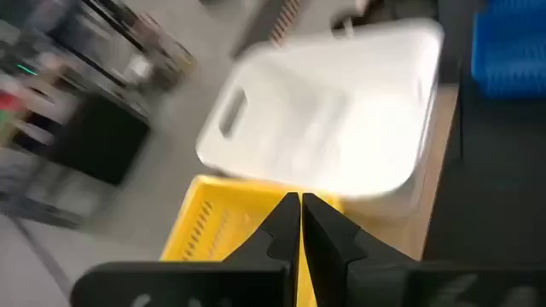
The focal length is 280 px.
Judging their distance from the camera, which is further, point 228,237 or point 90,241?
point 90,241

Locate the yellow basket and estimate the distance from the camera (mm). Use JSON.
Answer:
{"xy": [213, 227], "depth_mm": 293}

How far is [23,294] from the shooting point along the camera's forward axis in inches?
87.20

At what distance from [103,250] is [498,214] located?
227.5 cm

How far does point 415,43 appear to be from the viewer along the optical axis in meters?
0.216

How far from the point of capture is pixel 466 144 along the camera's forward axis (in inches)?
14.39

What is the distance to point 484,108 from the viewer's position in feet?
1.227

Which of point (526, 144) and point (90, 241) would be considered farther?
point (90, 241)

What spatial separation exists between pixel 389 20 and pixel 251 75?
25.0 centimetres

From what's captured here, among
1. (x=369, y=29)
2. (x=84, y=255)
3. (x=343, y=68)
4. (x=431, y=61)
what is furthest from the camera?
(x=84, y=255)

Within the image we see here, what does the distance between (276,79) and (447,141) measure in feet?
0.603

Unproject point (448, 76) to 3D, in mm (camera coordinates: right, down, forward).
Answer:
(266, -121, 420)

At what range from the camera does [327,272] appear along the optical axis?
71 mm

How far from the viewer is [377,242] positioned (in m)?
0.066

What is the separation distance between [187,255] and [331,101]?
22.4 centimetres

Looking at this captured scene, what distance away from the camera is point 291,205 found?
9.1 centimetres

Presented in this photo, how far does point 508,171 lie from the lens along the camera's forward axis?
12.91 inches

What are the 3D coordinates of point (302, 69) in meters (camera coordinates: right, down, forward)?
(0.030, -0.095, 0.306)
